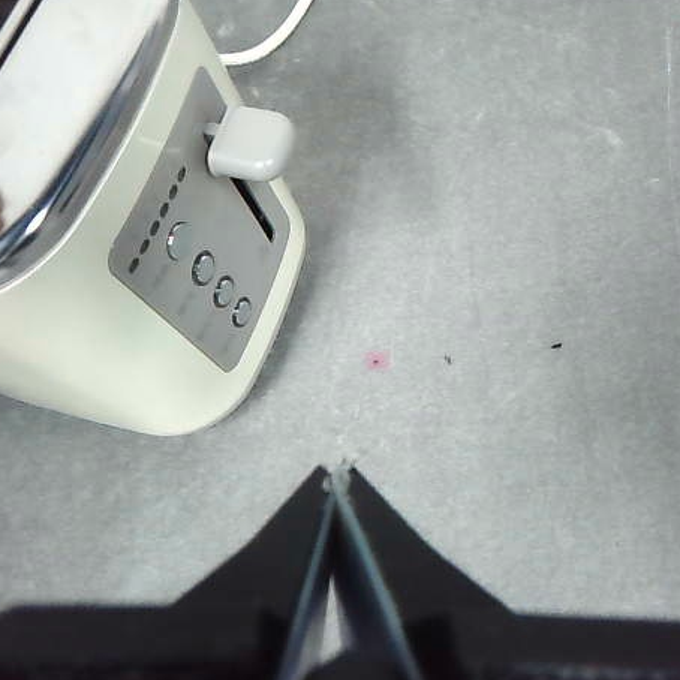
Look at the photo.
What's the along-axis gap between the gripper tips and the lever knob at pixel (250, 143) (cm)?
14
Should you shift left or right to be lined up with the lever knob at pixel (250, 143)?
left
